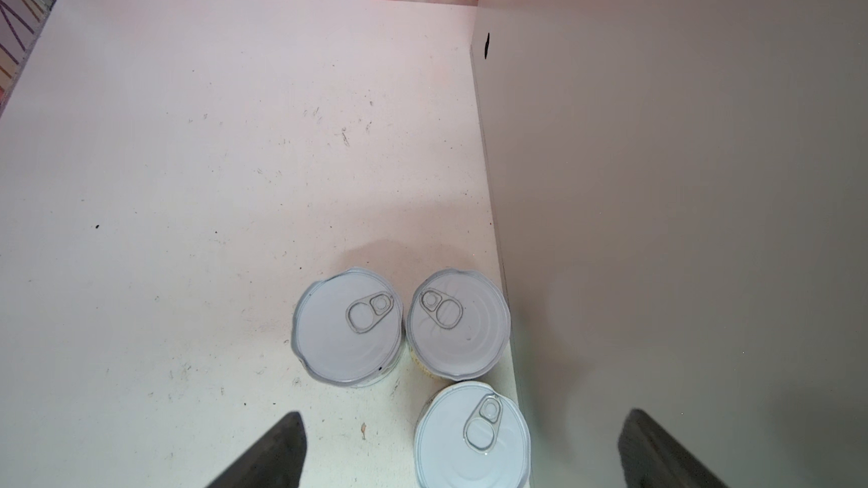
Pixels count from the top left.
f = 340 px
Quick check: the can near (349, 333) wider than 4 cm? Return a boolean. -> true
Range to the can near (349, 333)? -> The camera depth at the can near (349, 333) is 22.9 cm.
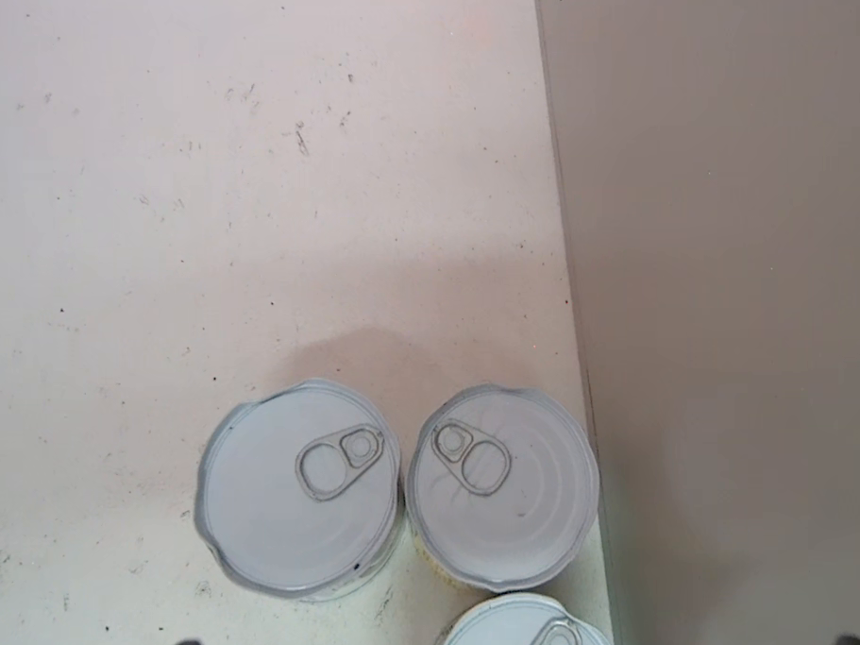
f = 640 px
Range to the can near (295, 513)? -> The camera depth at the can near (295, 513) is 23.1 cm.
